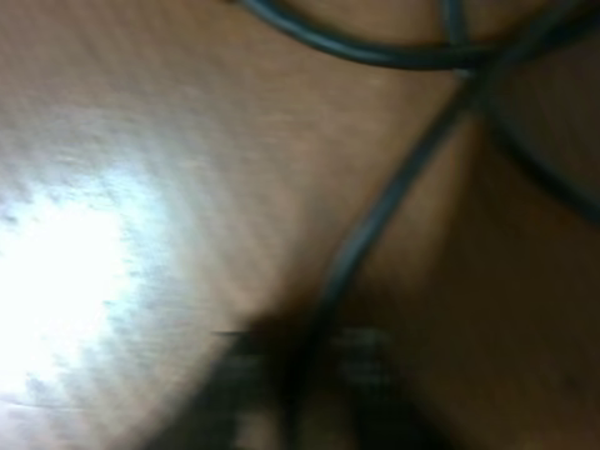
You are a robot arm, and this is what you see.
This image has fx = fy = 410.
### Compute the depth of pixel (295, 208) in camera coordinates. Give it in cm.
9.4 cm.

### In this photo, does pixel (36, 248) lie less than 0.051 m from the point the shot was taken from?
No.

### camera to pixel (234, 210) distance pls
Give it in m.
0.093 m.

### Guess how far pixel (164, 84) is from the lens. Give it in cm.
8.8 cm.

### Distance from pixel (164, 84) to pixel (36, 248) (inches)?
1.9 in.

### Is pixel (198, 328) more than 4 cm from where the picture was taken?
Yes.

